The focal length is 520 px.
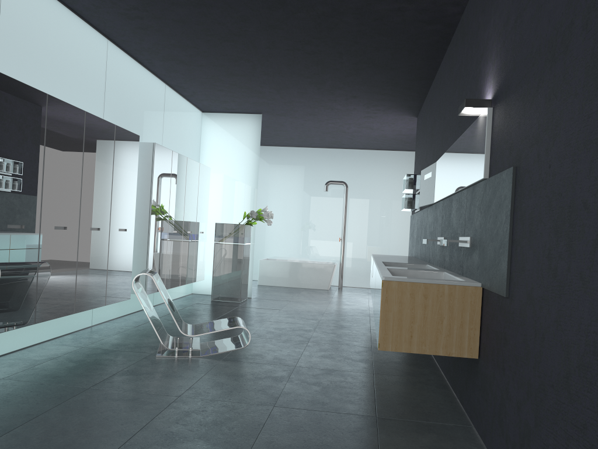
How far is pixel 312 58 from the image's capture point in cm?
712

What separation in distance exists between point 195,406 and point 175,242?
4887 mm

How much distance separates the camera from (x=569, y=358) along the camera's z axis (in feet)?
7.25

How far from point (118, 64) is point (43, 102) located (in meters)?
2.46

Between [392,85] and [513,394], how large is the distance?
6110 millimetres

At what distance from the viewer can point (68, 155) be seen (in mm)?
5368

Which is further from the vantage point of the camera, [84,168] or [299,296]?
[299,296]

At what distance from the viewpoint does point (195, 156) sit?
10.5 m

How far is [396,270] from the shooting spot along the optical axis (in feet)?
16.7

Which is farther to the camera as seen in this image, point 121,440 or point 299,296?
point 299,296

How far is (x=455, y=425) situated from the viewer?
391 centimetres

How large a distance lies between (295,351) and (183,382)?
1790 mm

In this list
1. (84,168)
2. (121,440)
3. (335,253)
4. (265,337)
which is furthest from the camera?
(335,253)

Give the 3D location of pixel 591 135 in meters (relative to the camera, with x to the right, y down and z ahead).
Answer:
(1.20, -0.41, 2.12)

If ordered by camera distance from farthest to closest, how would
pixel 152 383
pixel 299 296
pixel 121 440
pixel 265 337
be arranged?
1. pixel 299 296
2. pixel 265 337
3. pixel 152 383
4. pixel 121 440

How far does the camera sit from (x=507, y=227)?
10.5 feet

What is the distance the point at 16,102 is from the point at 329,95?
17.9 feet

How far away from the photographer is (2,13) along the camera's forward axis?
15.9 ft

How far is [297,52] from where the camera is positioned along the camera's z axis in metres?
6.93

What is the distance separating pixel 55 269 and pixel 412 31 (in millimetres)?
4722

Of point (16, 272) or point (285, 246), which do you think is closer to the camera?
point (16, 272)

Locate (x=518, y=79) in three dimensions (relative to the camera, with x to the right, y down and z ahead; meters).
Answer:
(1.37, -0.97, 3.22)

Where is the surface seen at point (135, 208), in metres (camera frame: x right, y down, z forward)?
(-2.38, -0.40, 7.55)
